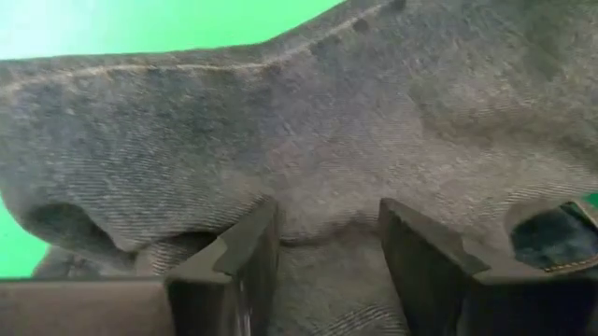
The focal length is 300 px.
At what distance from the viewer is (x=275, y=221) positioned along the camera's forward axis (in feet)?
0.296

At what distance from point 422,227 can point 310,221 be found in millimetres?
44

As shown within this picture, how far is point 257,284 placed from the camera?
0.072m

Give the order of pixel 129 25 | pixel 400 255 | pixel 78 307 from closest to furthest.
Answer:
1. pixel 78 307
2. pixel 400 255
3. pixel 129 25

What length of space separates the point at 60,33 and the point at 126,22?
3.5 cm

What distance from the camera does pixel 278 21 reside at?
0.157 metres

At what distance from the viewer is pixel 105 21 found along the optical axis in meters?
0.154

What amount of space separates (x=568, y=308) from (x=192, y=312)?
49mm

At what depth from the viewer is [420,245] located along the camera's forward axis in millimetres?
76

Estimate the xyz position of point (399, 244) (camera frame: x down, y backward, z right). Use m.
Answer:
(0.022, -0.088, 0.029)

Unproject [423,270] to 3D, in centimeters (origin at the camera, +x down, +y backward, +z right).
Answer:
(2.5, -7.5, 3.1)

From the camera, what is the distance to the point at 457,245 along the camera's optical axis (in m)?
0.070

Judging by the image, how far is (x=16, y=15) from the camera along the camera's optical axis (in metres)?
0.155

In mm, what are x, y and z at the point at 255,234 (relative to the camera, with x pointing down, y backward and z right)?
(17, -77, -11)

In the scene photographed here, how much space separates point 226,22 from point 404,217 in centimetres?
13.3

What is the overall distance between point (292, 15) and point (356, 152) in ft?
0.282

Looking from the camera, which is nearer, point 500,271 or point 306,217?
point 500,271

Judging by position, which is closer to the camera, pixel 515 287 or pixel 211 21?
pixel 515 287

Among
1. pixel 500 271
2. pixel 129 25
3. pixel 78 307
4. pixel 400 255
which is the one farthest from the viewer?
pixel 129 25

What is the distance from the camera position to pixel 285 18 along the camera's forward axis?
0.156m

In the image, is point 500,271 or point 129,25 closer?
point 500,271

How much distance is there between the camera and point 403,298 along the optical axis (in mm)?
87

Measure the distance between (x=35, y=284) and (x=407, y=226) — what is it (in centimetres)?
7.7
